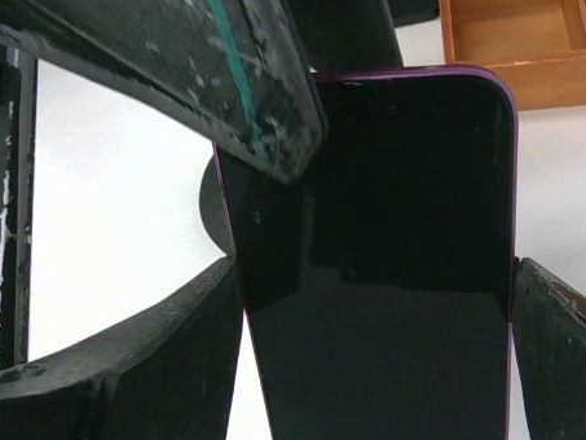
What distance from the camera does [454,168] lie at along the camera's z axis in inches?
4.97

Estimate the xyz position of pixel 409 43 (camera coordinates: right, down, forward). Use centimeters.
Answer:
(8.7, -13.1, 40.4)

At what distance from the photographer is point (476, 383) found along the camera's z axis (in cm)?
14.6

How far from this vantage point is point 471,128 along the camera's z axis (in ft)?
0.399

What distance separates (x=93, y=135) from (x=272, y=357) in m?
0.344

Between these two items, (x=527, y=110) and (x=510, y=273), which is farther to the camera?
(x=527, y=110)

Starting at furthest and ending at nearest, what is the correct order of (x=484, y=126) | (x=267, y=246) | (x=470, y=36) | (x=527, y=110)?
1. (x=470, y=36)
2. (x=527, y=110)
3. (x=267, y=246)
4. (x=484, y=126)

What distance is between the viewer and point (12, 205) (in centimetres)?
44.4

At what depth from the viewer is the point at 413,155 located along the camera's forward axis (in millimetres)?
127

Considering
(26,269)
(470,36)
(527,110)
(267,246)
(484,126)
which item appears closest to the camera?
(484,126)

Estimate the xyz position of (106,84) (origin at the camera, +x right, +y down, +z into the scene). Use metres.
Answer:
(-0.032, -0.023, 0.102)

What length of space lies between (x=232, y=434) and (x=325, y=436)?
0.175 metres

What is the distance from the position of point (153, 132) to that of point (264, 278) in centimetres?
31.4

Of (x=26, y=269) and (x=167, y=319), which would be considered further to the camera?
(x=26, y=269)

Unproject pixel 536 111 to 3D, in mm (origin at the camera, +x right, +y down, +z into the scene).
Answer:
(161, -72, 349)

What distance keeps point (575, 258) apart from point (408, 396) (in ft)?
0.659

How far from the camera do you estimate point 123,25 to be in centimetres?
9.6

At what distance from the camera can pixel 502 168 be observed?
4.88 inches

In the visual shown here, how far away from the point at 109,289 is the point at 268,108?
31.9 cm

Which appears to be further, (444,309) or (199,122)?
(444,309)

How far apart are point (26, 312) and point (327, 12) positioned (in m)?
0.336

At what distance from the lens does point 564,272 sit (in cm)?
30.0

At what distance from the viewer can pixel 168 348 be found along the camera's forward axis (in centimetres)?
9.8
